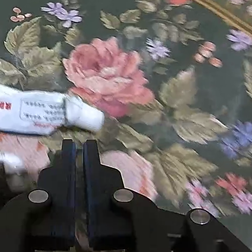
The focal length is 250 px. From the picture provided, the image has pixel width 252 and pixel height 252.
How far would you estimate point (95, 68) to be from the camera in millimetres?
149

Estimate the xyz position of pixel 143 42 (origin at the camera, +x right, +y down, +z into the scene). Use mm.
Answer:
(13, -54, 155)

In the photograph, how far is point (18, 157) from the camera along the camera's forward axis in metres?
0.12

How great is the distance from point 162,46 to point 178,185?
0.09 m

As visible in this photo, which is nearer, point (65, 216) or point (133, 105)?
point (65, 216)

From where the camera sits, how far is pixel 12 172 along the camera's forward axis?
11.8 cm

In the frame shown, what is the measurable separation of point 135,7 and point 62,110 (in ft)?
0.31

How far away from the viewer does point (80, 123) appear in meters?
0.14

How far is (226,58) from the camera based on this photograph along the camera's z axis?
0.15 meters

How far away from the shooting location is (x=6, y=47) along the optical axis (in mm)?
132

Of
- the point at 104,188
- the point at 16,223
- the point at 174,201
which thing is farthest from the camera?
the point at 174,201

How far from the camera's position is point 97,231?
6.8 centimetres

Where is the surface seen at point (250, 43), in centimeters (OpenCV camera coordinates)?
(9.0, -5.2, 15.0)

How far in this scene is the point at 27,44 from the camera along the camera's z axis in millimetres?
137

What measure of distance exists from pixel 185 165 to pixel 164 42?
8.1 centimetres

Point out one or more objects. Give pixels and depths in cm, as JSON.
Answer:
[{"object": "white tube", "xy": [18, 109], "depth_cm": 12.7}]

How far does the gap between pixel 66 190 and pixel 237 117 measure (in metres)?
0.11
